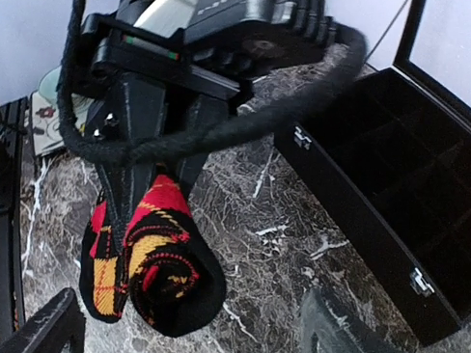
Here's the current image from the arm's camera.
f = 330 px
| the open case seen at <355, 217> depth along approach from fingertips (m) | 0.202 |
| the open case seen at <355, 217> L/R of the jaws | right |
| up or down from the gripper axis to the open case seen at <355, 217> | down |
